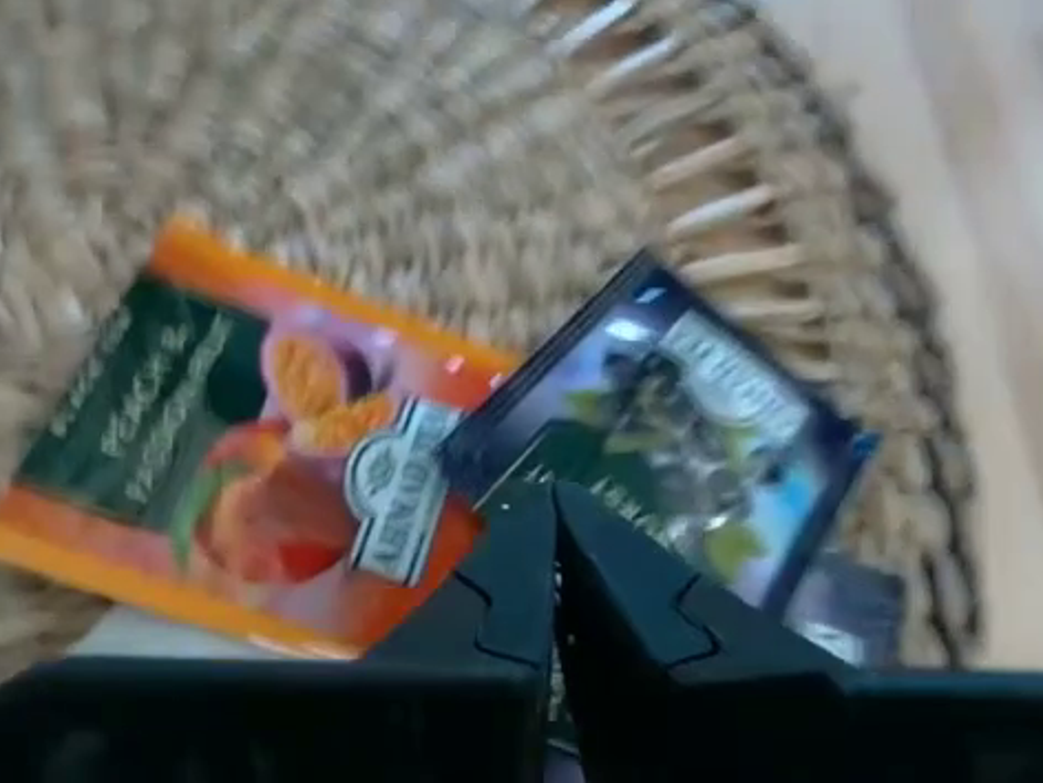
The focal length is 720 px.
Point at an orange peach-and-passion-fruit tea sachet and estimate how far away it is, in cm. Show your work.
Pixel: (226, 496)
Opposite edges: (191, 623), (330, 285)
Apparent size = √((330 − 191)² + (623 − 285)²) = 365 px
True size ≈ 6.6 cm
Depth = focal length × true size / apparent size = 720 × 6.6 / 365 = 13.0 cm
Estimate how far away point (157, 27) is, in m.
0.16
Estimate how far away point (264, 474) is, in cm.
12.3
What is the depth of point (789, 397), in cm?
14.9
